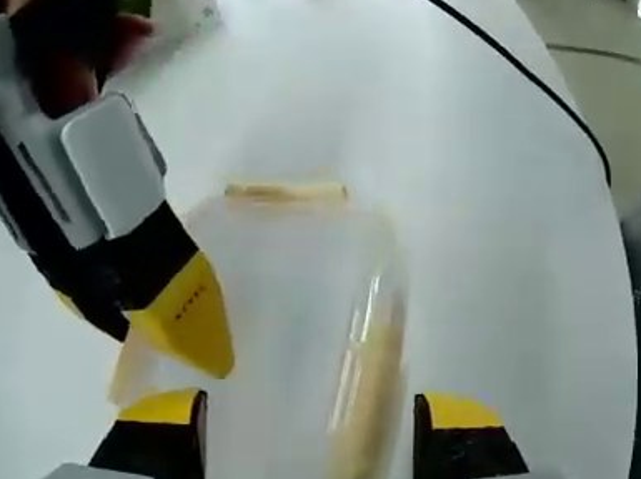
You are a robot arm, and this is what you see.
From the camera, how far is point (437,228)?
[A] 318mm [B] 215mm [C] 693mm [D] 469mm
B

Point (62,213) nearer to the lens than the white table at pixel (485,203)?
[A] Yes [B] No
A

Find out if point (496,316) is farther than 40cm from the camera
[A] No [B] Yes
A

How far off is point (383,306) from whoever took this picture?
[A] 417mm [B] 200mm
B

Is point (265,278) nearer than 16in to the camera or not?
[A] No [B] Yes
B

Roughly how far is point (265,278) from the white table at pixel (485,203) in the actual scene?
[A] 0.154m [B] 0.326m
A

